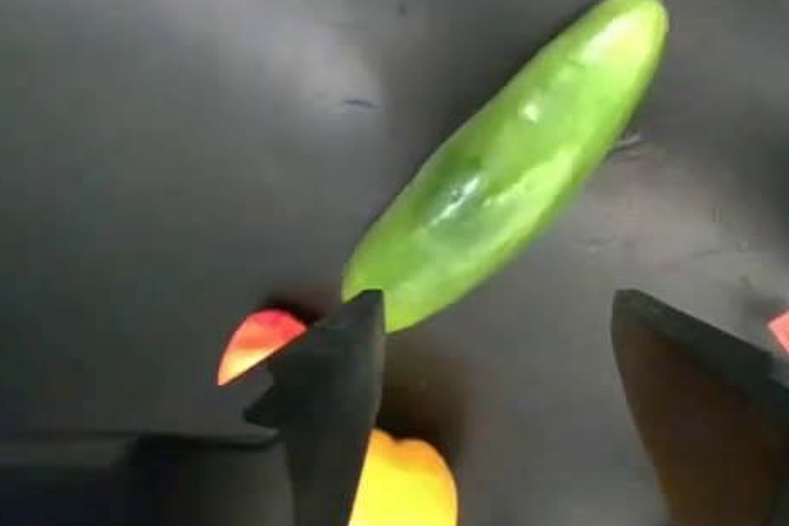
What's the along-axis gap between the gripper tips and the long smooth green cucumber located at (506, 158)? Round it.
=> about 3 inches
